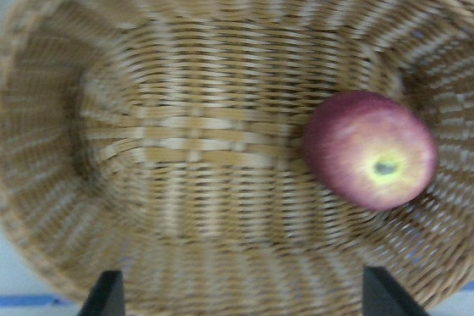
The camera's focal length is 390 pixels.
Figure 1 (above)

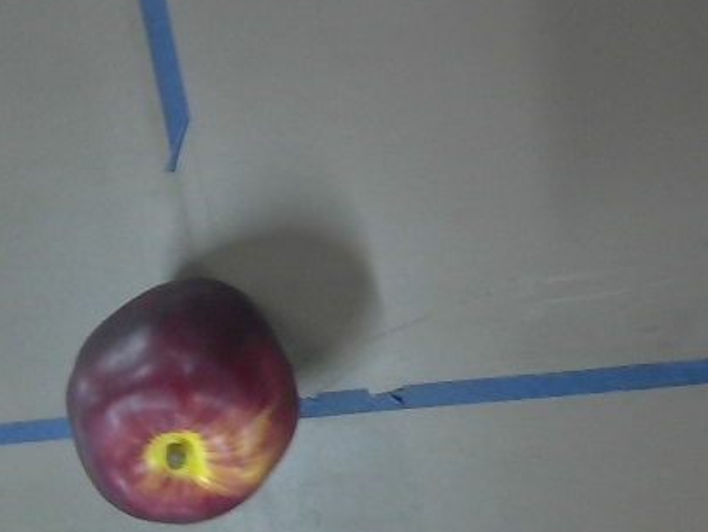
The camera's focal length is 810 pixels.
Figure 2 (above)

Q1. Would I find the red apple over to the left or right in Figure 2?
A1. left

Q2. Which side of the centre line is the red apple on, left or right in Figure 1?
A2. right

